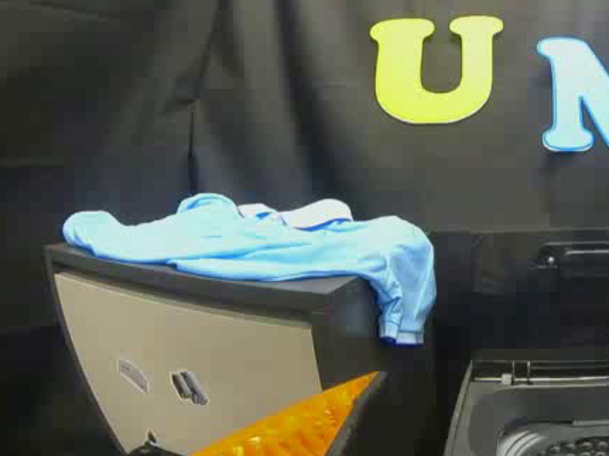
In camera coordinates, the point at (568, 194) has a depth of 34 inches.
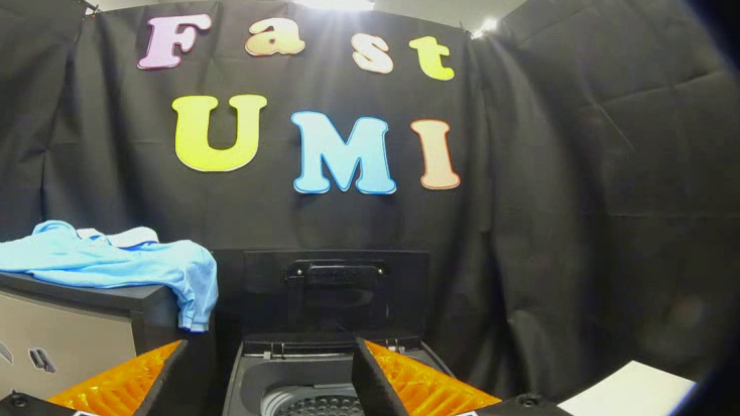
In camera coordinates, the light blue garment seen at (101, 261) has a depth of 11 inches.
